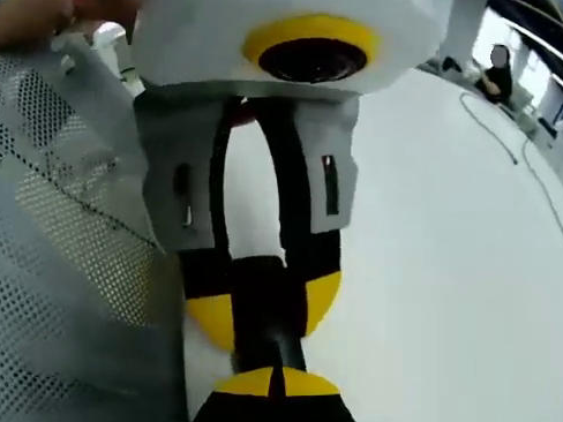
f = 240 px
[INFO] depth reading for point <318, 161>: 99 millimetres
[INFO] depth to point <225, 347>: 116 millimetres
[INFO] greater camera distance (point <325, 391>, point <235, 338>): point <235, 338>
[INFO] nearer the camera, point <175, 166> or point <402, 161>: point <175, 166>
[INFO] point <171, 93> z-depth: 71 millimetres
